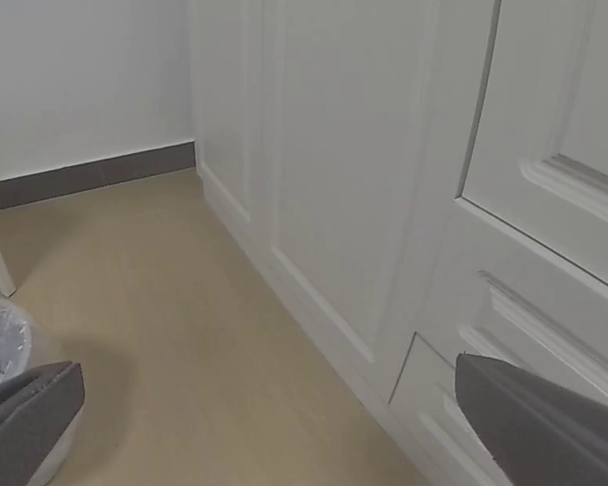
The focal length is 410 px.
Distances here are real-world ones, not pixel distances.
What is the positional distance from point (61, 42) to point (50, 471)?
3.217ft

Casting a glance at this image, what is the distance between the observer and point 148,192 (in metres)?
1.181

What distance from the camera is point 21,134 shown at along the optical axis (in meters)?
0.950

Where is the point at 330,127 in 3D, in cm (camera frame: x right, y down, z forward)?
(3.6, -14.8, 51.5)

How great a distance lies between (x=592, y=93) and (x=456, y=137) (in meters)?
0.132

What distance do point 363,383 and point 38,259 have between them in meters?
0.797

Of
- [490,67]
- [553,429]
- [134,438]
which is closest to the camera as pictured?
[553,429]

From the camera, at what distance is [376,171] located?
46.8cm

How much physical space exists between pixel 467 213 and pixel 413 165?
8.1cm

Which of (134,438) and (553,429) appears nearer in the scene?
(553,429)

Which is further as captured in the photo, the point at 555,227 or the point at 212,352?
the point at 212,352

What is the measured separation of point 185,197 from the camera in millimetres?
1174

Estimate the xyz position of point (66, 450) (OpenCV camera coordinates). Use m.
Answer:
(-0.347, 0.331, 0.541)

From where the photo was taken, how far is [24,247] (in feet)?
3.004

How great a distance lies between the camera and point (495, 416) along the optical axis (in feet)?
0.281

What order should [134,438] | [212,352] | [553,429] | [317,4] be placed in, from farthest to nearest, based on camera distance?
[212,352] > [134,438] > [317,4] > [553,429]

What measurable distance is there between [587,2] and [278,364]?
69.8 cm

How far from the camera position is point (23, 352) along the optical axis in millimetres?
423

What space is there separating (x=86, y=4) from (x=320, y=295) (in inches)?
36.63

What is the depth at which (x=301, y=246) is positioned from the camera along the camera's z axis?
2.269ft

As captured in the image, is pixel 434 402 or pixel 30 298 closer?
pixel 434 402

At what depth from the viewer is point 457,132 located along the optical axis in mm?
350

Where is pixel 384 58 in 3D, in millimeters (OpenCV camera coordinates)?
(87, -189, 396)
